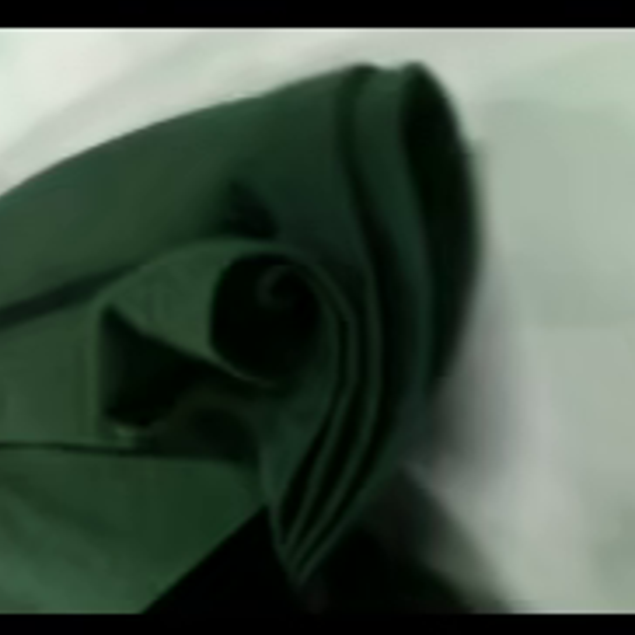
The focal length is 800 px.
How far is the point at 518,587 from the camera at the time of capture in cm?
16.6

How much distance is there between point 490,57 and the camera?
127mm

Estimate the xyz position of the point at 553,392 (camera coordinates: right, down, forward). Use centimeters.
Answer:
(4.2, 1.3, 14.3)

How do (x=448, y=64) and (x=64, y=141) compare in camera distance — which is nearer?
(x=448, y=64)

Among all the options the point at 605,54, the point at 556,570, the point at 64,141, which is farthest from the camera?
the point at 64,141

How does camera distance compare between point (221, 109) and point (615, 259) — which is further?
point (221, 109)

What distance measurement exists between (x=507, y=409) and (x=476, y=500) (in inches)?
0.96

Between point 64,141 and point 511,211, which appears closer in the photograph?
point 511,211

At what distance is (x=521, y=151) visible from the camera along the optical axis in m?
0.130

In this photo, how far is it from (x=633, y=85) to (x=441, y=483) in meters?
0.087

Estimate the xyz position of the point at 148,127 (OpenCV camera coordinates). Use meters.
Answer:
(-0.039, -0.043, 0.184)

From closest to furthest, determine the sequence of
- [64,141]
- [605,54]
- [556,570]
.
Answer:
[605,54] → [556,570] → [64,141]

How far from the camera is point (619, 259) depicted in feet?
0.415

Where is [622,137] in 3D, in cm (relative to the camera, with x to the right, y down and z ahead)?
(4.4, -2.6, 11.9)

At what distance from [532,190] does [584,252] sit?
13 millimetres

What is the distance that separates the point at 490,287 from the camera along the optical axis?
14.3 centimetres

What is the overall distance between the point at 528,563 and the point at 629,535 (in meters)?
0.025

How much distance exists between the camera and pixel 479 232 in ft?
0.462

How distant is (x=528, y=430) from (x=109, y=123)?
121mm

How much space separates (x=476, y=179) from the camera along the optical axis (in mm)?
137

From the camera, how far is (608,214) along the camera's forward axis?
0.410ft

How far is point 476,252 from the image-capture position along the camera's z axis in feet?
0.468
